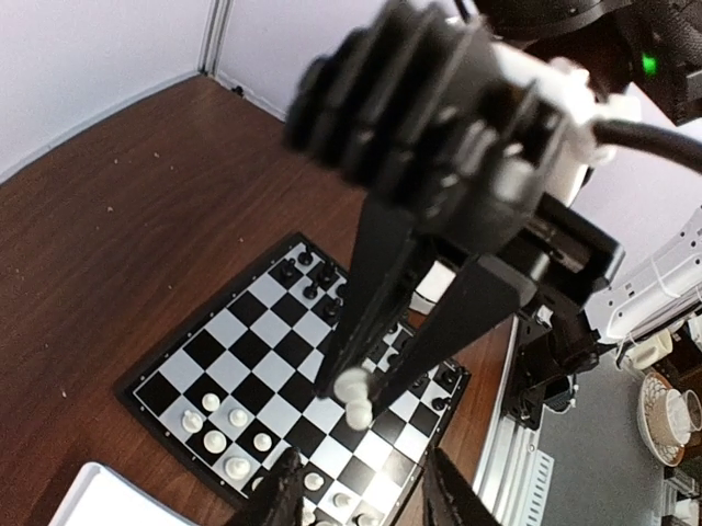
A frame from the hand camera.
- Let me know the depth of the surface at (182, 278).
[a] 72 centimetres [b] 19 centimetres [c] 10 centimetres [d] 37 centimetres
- d
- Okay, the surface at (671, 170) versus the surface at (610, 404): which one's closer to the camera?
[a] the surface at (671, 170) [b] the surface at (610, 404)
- a
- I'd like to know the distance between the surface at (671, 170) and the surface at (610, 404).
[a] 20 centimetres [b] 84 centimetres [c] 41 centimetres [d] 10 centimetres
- c
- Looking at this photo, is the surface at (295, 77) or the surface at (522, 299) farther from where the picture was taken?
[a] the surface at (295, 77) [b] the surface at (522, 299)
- a
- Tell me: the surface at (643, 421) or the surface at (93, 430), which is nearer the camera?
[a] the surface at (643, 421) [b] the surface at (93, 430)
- b
